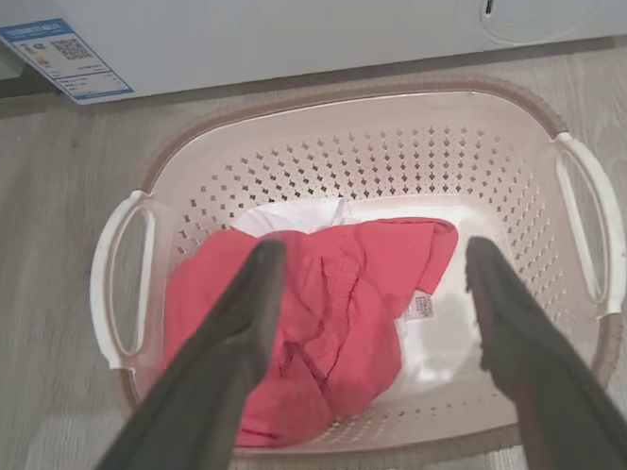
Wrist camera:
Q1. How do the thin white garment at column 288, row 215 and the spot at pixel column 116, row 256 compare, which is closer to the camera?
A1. The spot at pixel column 116, row 256

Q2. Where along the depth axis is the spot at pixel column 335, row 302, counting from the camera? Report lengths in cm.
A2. 34.6 cm

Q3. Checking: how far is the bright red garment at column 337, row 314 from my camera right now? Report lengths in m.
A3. 0.345 m

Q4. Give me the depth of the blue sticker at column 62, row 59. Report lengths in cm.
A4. 46.2 cm

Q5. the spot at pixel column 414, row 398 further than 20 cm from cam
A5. Yes

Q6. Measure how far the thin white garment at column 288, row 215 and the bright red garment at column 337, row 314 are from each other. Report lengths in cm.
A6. 11.0 cm

